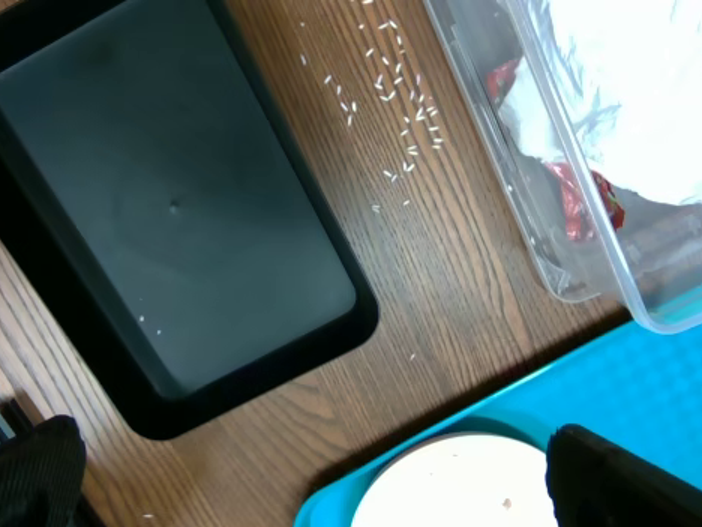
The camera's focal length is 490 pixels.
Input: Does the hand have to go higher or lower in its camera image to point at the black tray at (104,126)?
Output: up
